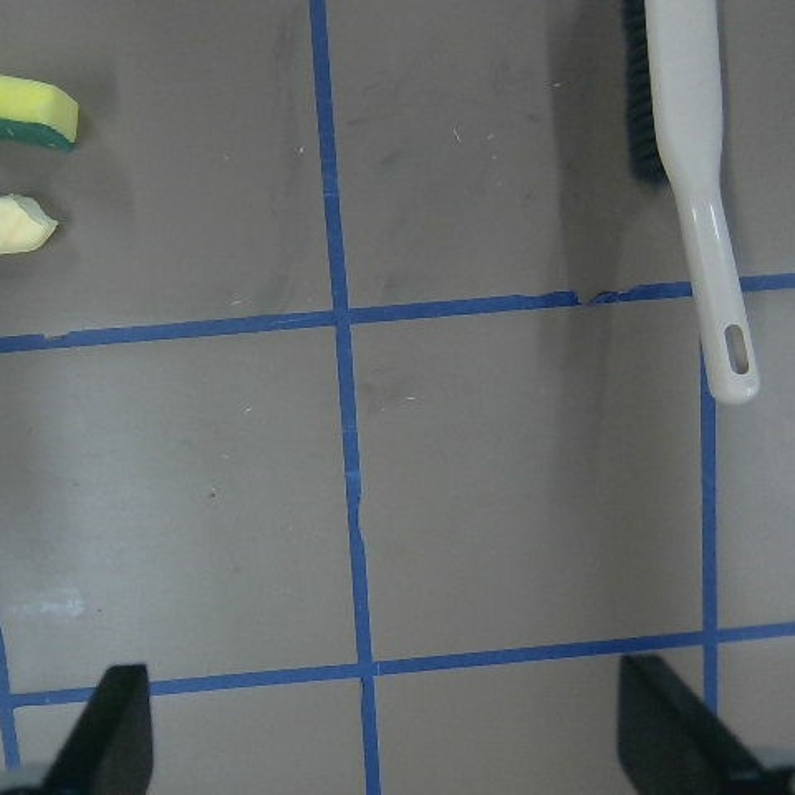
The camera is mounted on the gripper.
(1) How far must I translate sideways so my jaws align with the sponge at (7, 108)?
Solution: left by 18.8 cm
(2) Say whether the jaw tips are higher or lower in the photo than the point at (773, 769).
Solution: higher
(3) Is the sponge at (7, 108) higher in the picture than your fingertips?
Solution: yes
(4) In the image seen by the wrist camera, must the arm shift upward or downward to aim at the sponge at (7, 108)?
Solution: up
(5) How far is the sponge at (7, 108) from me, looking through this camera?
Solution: 42.4 cm
